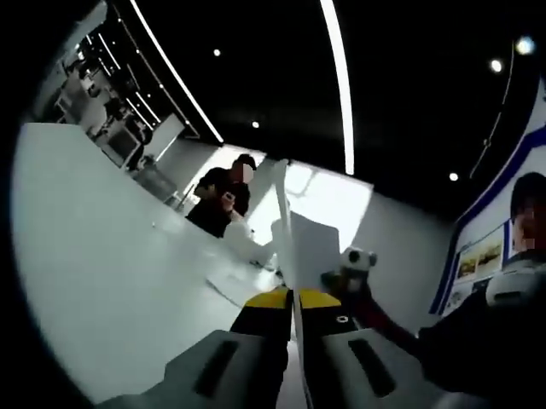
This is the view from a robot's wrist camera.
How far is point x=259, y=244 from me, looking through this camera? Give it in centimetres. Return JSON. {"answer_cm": 115.4}
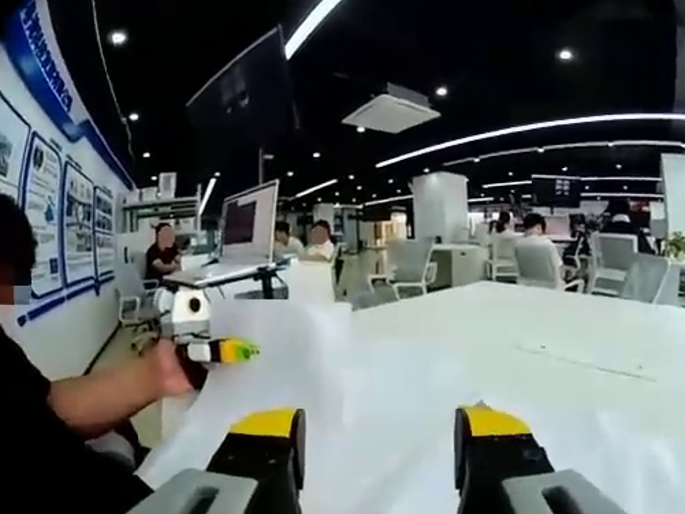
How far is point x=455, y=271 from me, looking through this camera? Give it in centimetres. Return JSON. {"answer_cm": 360.4}
